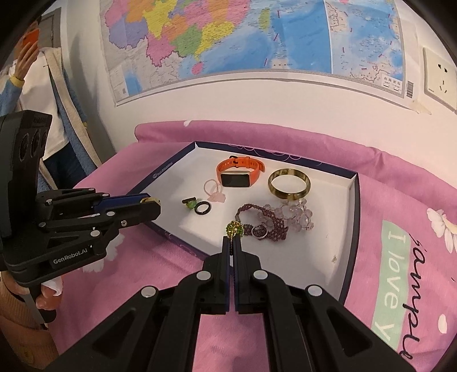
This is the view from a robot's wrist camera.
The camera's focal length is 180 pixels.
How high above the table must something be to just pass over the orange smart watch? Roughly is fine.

2 cm

